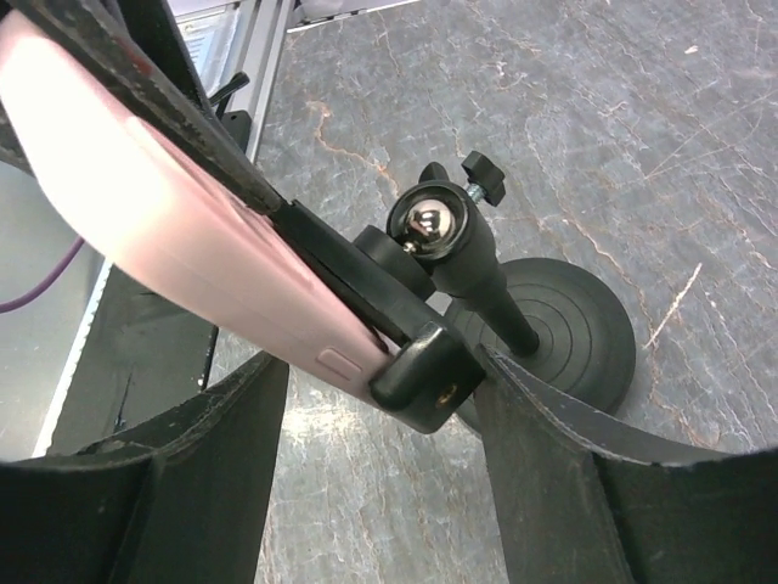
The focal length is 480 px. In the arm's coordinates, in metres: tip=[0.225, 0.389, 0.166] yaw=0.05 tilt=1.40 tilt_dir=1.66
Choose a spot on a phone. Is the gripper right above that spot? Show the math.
Phone: at (184, 231)
Spot straight below the gripper: (380, 359)
Error right in the image ≈ -0.003 m
Error up in the image ≈ -0.023 m, ignoring height (the point only appears above the landing spot because of the viewpoint)
Image right, in the arm's axes = (cos(yaw), sin(yaw)) = (cos(0.05), sin(0.05)) = (0.999, 0.050)
Image up, in the arm's axes = (-sin(yaw), cos(yaw)) = (-0.050, 0.999)
Move = error right · image right + error up · image up = -0.003 · (0.999, 0.050) + (-0.023) · (-0.050, 0.999) = (-0.002, -0.023) m
Target = tip + move = (0.225, 0.389) + (-0.002, -0.023) = (0.223, 0.366) m
Distance to move = √((-0.002)² + (-0.023)²) = 0.023 m
Lined up (within 0.02 m)? 0.023 ≥ 0.02, so no
